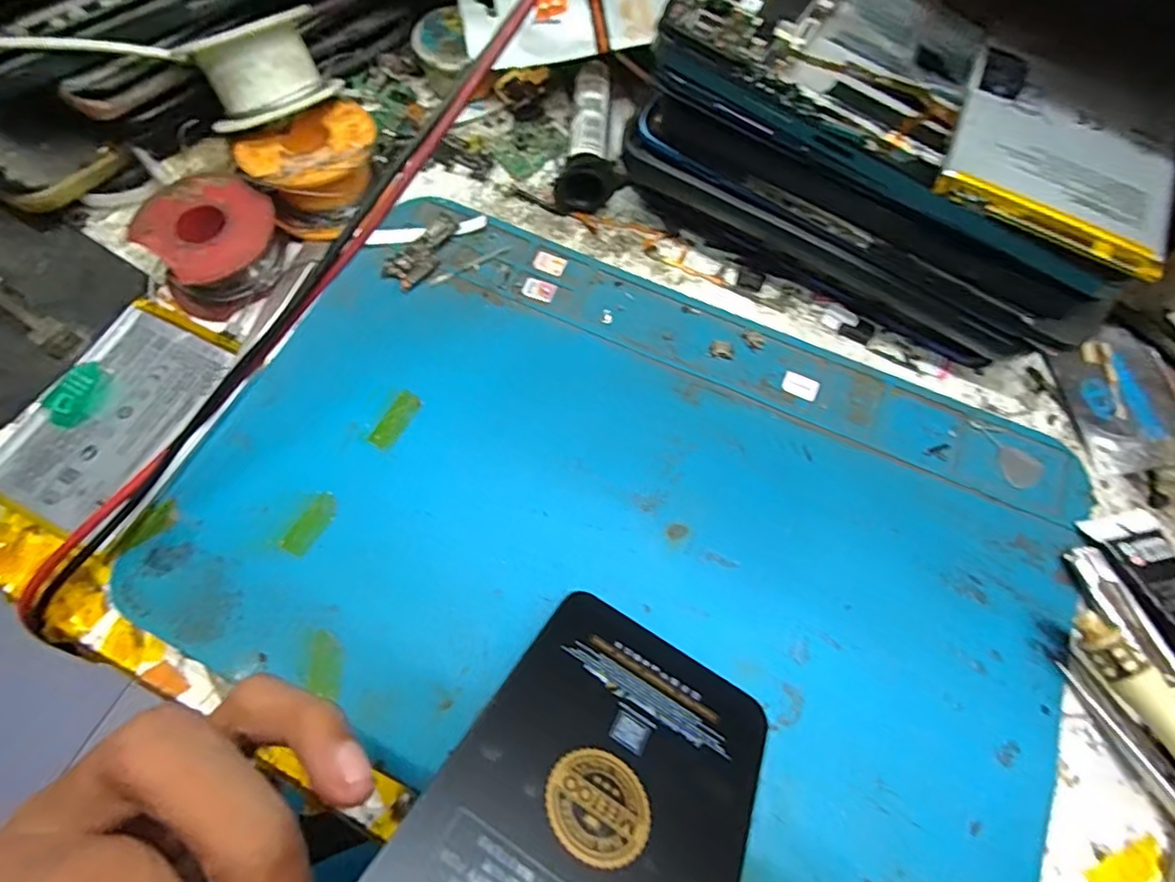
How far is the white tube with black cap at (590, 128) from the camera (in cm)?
26.6
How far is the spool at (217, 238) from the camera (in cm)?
23.5
